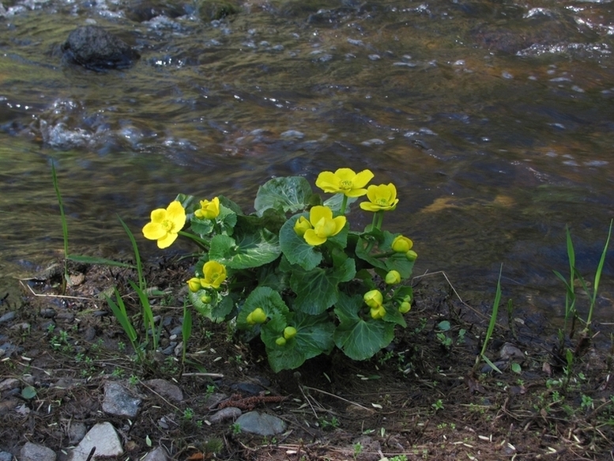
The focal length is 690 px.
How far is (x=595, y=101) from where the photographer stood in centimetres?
570

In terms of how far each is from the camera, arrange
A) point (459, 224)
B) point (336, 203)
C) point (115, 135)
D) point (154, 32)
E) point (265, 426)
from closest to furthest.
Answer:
point (265, 426) → point (336, 203) → point (459, 224) → point (115, 135) → point (154, 32)

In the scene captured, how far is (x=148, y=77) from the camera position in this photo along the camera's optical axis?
641cm

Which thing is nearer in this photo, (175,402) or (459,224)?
(175,402)

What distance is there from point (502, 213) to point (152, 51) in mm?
4572

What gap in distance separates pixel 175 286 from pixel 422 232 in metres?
1.41

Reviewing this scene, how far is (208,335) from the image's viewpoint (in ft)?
8.06

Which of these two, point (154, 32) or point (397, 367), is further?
point (154, 32)

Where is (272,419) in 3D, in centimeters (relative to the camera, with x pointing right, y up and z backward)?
(-10, -57, -208)

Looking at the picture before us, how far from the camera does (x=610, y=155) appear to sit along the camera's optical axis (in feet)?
15.6

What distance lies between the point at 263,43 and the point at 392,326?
18.5 ft

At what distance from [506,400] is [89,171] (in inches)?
127

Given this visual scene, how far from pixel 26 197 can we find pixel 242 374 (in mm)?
2275

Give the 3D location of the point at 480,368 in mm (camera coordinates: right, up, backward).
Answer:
(604, -480, -2414)

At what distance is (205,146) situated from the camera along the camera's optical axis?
16.1ft

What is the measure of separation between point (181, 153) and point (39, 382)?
284 centimetres

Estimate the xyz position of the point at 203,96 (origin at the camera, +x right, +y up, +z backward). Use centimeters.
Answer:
(-88, 114, -589)

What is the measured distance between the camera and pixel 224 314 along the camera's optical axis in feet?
7.32

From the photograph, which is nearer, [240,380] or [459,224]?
[240,380]

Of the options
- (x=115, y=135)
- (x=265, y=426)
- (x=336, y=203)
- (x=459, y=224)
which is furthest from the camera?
(x=115, y=135)

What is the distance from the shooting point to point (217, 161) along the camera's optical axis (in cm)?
469

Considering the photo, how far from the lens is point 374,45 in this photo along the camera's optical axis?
7125 mm

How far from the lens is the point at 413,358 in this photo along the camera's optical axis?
244cm
